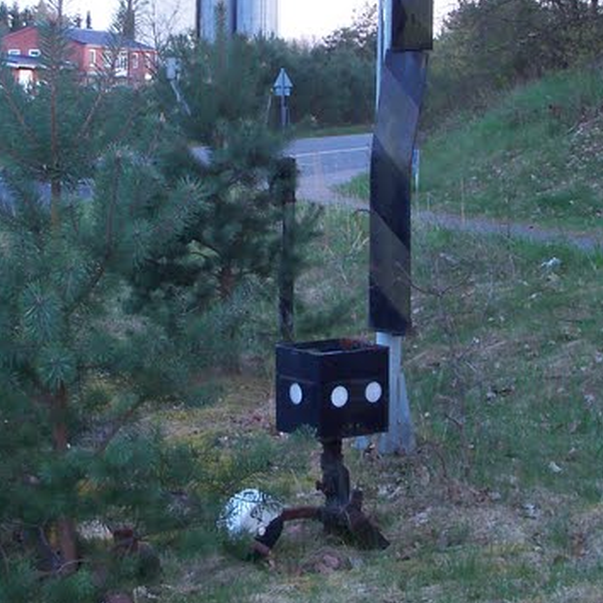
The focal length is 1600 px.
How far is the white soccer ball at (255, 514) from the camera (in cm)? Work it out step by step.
Endpoints: (267, 494), (229, 538)
True size ≈ 25.5 cm
Size in pixels = sqrt((267 - 229)^2 + (538 - 494)^2) = 58 px
Distance = focal length * true size / size in pixels = 1600 * 25.5 / 58 = 703.4 cm
